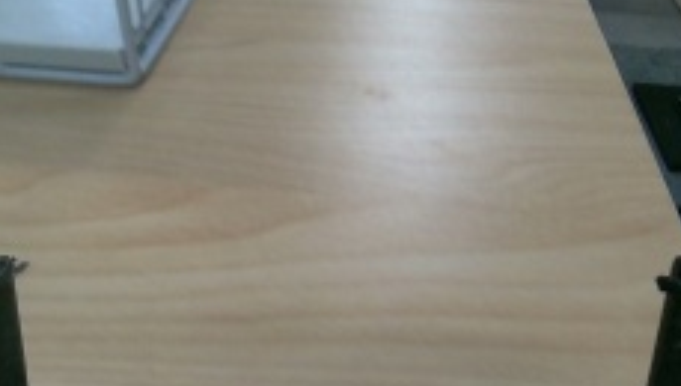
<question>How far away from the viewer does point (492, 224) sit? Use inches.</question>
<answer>That's 7.9in.</answer>
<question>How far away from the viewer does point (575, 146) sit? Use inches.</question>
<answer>That's 9.1in.</answer>
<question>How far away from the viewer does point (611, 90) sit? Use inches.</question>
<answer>That's 10.1in.</answer>
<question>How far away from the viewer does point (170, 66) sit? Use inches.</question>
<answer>That's 10.3in.</answer>
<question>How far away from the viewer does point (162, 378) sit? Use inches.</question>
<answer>That's 6.0in.</answer>
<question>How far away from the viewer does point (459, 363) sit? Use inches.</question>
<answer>That's 6.4in.</answer>
